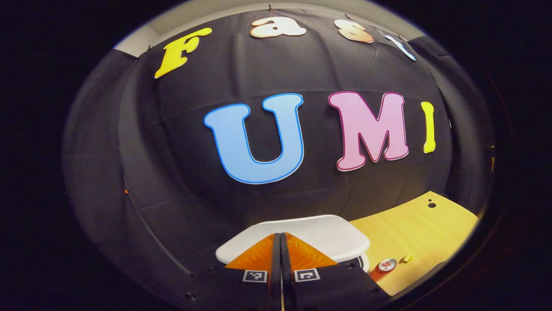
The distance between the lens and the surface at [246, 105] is 437mm.
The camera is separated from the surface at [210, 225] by 571mm.
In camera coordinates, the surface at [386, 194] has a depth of 495mm.
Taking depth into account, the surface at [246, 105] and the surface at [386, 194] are 706mm apart.
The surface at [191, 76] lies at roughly 411mm from the camera.
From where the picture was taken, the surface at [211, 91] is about 427mm away.
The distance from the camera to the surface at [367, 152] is 454mm.
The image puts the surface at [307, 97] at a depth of 429mm.
